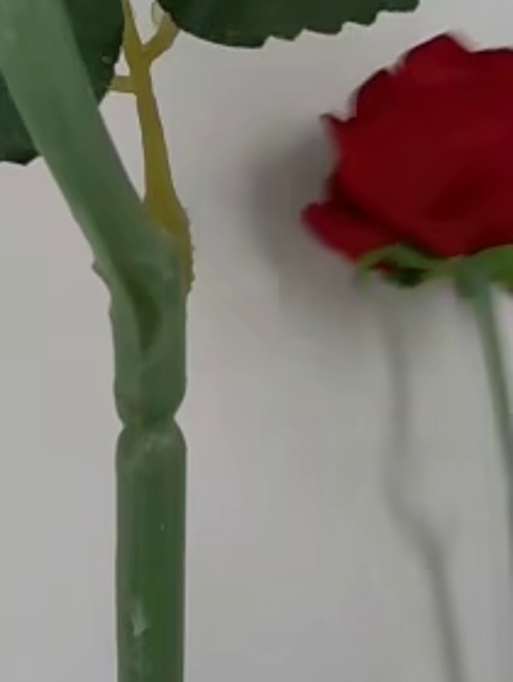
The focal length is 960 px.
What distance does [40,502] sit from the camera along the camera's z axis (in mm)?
290

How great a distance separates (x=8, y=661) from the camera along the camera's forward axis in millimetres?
284

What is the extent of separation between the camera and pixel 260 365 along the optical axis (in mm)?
316

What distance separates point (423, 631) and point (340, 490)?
0.177 ft

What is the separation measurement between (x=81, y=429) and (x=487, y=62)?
0.538 feet

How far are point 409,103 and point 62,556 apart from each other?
16.8cm

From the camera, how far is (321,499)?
1.050 ft

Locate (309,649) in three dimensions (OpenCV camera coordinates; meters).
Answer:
(0.016, 0.097, 0.315)

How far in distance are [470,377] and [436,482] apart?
0.04 meters

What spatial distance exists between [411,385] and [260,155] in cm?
9.3

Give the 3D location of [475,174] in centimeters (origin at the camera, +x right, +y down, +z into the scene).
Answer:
(6.2, -4.8, 27.9)

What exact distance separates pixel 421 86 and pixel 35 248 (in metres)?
0.13

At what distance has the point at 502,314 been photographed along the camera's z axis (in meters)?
0.35

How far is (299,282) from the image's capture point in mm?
323

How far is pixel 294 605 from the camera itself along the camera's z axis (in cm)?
31.5

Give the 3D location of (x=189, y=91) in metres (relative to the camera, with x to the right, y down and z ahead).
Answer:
(-0.022, -0.084, 0.315)

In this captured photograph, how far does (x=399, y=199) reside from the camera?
0.29 meters

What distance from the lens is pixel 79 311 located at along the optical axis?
29.8 centimetres
